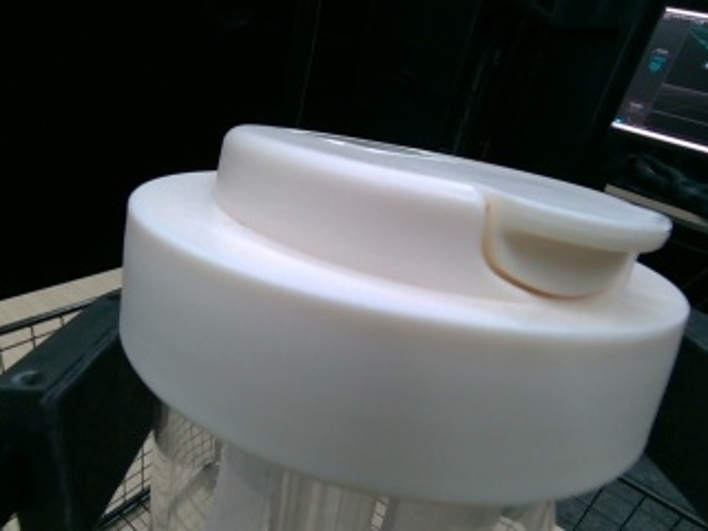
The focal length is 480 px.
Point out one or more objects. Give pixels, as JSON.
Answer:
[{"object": "lid", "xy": [397, 321]}]

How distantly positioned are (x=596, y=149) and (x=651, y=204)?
0.292 meters

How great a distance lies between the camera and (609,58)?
1.260 meters

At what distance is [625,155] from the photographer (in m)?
1.240

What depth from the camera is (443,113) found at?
139.5 cm

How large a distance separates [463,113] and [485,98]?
82 millimetres

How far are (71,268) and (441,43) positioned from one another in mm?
1143

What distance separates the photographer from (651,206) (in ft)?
3.987

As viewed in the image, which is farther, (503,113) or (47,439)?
(503,113)

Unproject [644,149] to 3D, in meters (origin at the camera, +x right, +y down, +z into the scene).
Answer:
(0.904, -0.362, 1.529)

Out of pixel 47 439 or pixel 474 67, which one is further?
pixel 474 67

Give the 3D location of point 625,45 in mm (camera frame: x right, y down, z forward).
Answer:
(694, -565, 1256)

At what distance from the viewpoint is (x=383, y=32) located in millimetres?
1399

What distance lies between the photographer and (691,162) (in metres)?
1.472

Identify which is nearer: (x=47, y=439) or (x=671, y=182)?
(x=47, y=439)

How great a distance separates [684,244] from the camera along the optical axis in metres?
1.624

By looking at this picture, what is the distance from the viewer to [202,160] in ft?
4.445

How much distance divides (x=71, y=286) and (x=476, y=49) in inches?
48.53
